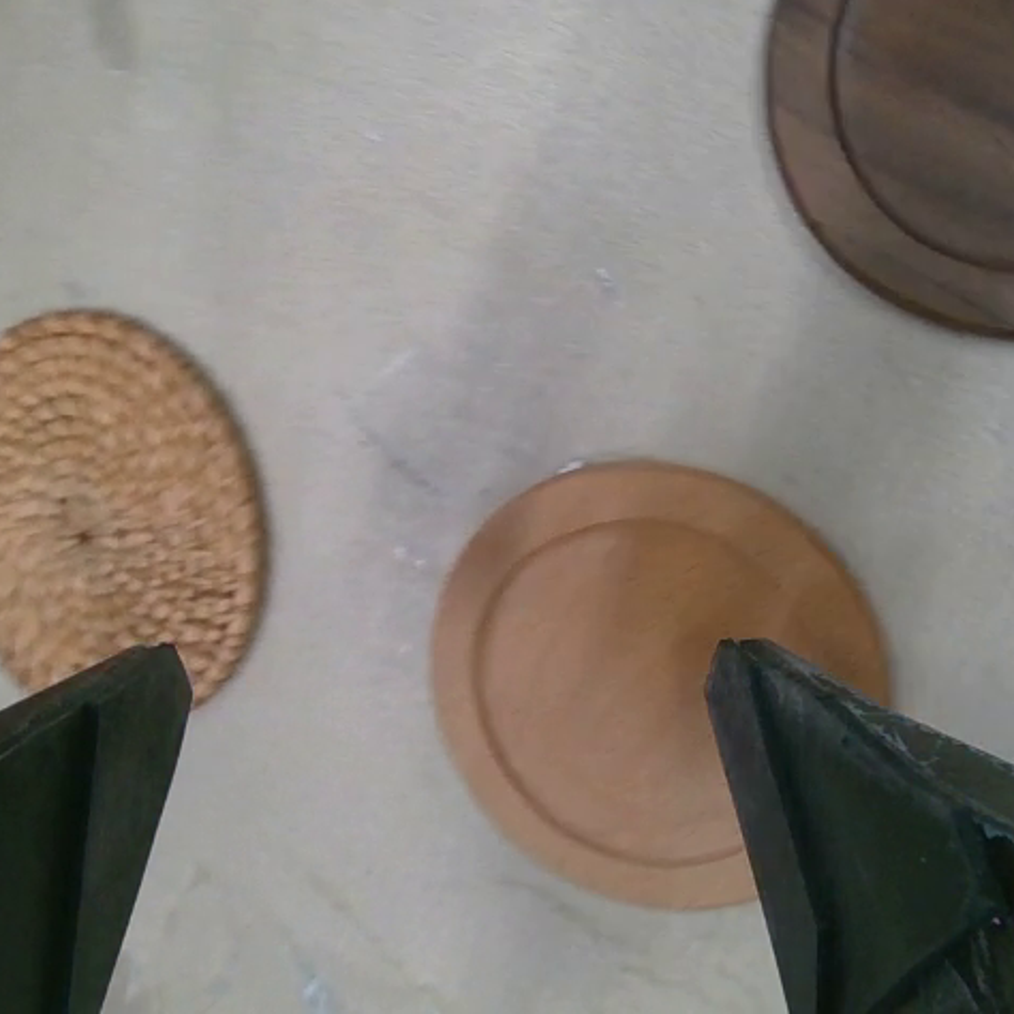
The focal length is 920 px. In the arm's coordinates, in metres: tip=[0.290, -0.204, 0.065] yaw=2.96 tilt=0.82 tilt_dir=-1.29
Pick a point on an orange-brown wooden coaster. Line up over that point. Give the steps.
Orange-brown wooden coaster: pixel (640, 563)
Where the gripper would land: (553, 610)
Error right in the picture ≈ 0.018 m
Error up in the picture ≈ 0.011 m
Picture right, in the arm's axes = (cos(yaw), sin(yaw)) = (cos(2.96), sin(2.96)) = (-0.984, 0.181)
Picture up, in the arm's axes = (-sin(yaw), cos(yaw)) = (-0.181, -0.984)
Move = error right × picture right + error up × picture up = 0.018 × (-0.984, 0.181) + 0.011 × (-0.181, -0.984) = (-0.020, -0.008) m
Target = tip + move = (0.290, -0.204) + (-0.020, -0.008) = (0.270, -0.212) m
Distance to move = √((-0.020)² + (-0.008)²) = 0.022 m
Already lined up (within 0.02 m)? 0.022 ≥ 0.02, so no
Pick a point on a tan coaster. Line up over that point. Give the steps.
Tan coaster: pixel (97, 490)
Where the gripper would land: (553, 610)
Error right in the picture ≈ -0.118 m
Error up in the picture ≈ 0.019 m
Picture right, in the arm's axes = (cos(yaw), sin(yaw)) = (cos(2.96), sin(2.96)) = (-0.984, 0.181)
Picture up, in the arm's axes = (-sin(yaw), cos(yaw)) = (-0.181, -0.984)
Move = error right × picture right + error up × picture up = -0.118 × (-0.984, 0.181) + 0.019 × (-0.181, -0.984) = (0.113, -0.040) m
Target = tip + move = (0.290, -0.204) + (0.113, -0.040) = (0.403, -0.244) m
Distance to move = √(0.113² + (-0.040)²) = 0.120 m
Already lined up (within 0.02 m)? 0.120 ≥ 0.02, so no
